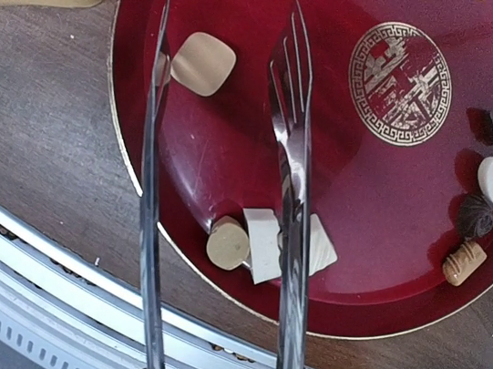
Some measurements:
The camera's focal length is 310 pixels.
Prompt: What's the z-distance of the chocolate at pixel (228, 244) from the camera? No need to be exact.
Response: approx. 0.16 m

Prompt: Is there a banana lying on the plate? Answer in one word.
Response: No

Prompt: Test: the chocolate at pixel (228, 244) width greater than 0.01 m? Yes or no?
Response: yes

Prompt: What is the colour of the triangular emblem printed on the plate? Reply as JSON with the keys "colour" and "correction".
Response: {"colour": "gold", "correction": "The emblem is round, not triangular."}

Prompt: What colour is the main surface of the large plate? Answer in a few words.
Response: Deep red

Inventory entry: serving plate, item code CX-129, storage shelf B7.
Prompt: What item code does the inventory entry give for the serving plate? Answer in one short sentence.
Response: The item code is CX-129.

